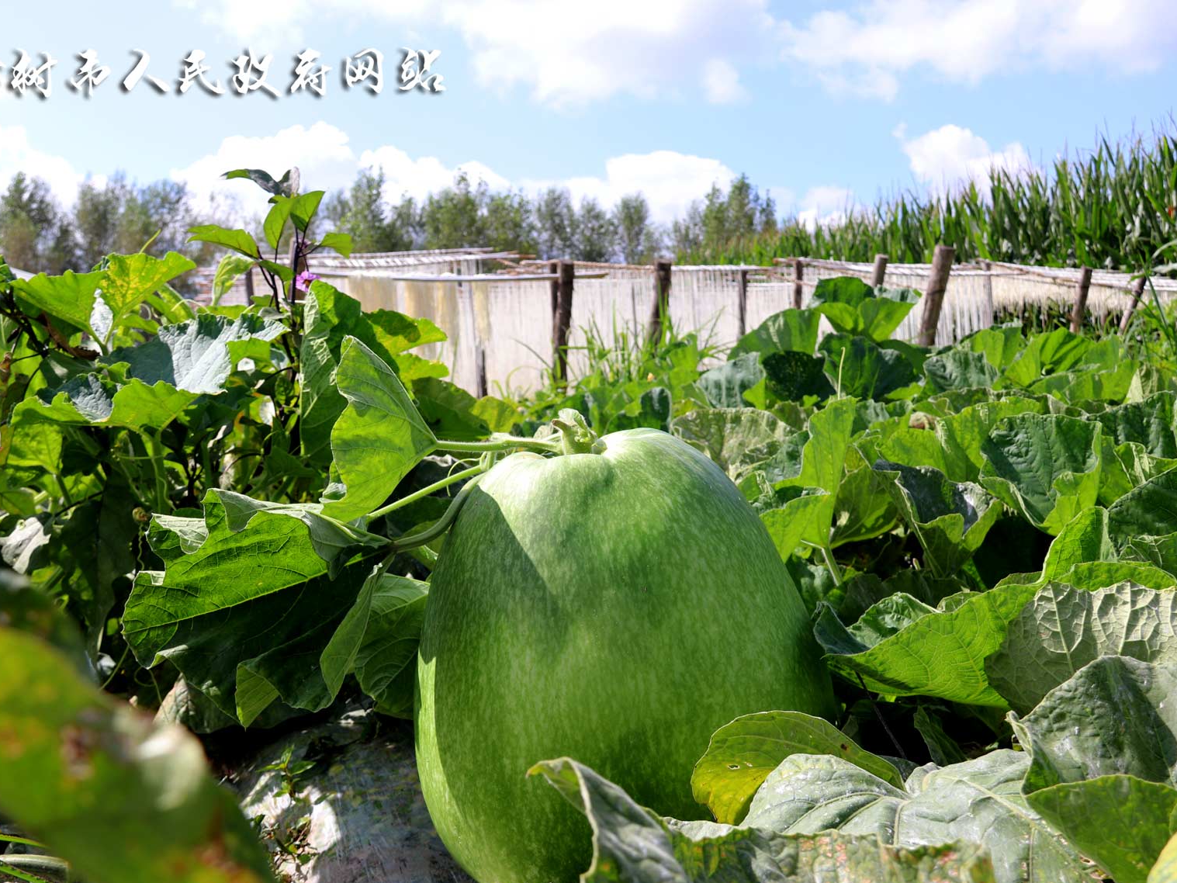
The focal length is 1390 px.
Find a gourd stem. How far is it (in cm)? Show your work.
Location: (500, 445)
Opposite edges: (438, 445), (559, 444)
Span in the image = √((559 − 438)² + (445 − 444)²) = 121 px
Real span ≈ 9.5 cm
Distance from the camera = focal length × real span / span in the image = 1390 × 9.5 / 121 = 109.1 cm
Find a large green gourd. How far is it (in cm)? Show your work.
Location: (597, 646)
Opposite edges: (450, 847), (722, 475)
Span in the image = √((722 − 450)² + (847 − 475)²) = 461 px
Real span ≈ 32.8 cm
Distance from the camera = focal length × real span / span in the image = 1390 × 32.8 / 461 = 98.9 cm
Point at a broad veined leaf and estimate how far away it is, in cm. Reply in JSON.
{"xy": [1112, 632], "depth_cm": 91.1}
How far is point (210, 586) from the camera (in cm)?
107.2
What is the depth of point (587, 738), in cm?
96.0
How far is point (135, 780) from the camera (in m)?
0.430
